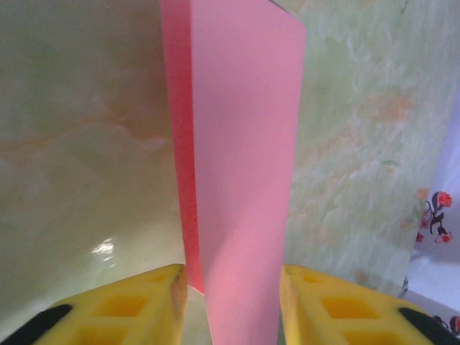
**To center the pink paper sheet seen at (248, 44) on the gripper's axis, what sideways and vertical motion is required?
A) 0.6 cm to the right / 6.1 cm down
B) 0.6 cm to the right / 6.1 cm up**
B

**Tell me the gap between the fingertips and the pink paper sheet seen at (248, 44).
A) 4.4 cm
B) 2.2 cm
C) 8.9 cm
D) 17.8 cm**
C

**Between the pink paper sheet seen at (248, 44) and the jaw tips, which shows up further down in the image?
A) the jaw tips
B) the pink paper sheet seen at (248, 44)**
A

